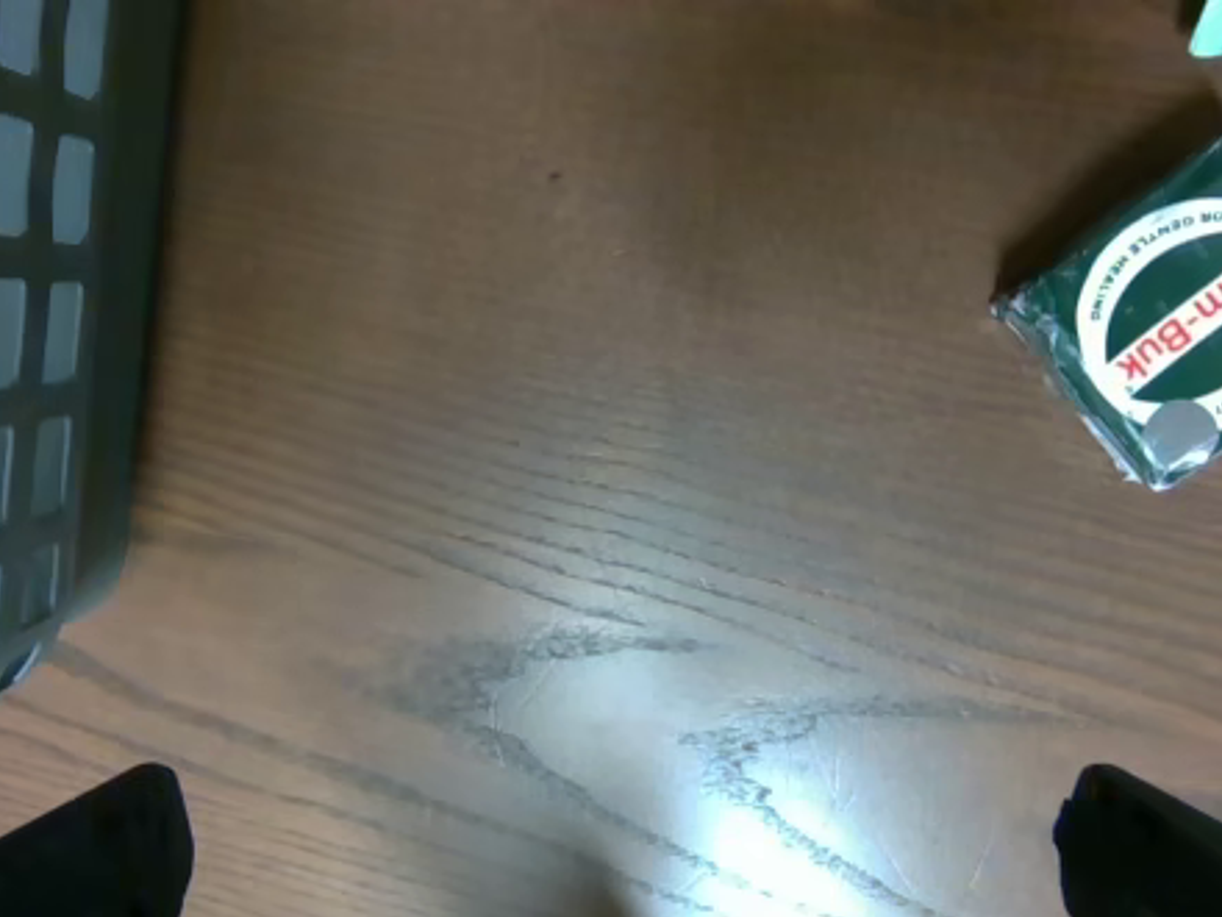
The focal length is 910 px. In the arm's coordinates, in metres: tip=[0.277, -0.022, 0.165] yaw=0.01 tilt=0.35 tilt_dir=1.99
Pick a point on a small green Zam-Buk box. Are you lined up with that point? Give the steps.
Small green Zam-Buk box: at (1203, 309)
Spot straight below the gripper: (697, 533)
Offset right in the image ≈ 0.122 m
Offset up in the image ≈ 0.064 m
Image right, in the arm's axes = (cos(yaw), sin(yaw)) = (cos(0.01), sin(0.01)) = (1.000, 0.010)
Image up, in the arm's axes = (-sin(yaw), cos(yaw)) = (-0.010, 1.000)
Move = offset right × image right + offset up × image up = 0.122 × (1.000, 0.010) + 0.064 × (-0.010, 1.000) = (0.121, 0.065) m
New position = tip + move = (0.277, -0.022) + (0.121, 0.065) = (0.398, 0.043) m
Length of the move = √(0.121² + 0.065²) = 0.137 m
Lined up (within 0.02 m)? 0.137 ≥ 0.02, so no
